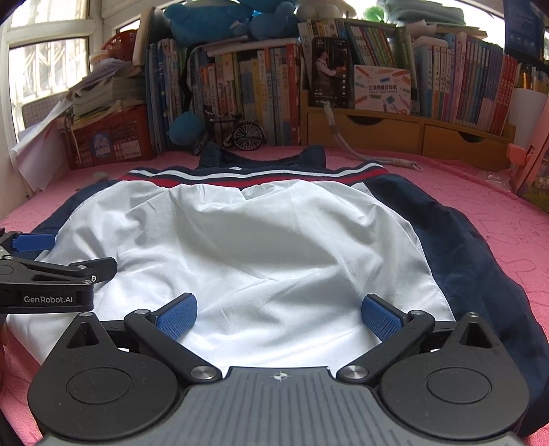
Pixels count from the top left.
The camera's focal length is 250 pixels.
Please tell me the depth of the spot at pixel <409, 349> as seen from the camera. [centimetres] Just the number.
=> 6.7
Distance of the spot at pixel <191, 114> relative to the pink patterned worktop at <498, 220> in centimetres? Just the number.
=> 59.8
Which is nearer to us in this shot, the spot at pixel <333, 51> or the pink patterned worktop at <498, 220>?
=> pink patterned worktop at <498, 220>
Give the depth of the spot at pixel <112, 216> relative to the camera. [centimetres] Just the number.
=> 20.1
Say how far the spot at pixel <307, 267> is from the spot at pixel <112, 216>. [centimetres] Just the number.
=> 18.1
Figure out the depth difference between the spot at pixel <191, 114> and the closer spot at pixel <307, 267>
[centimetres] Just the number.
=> 34.4
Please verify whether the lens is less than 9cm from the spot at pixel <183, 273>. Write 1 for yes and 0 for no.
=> 0
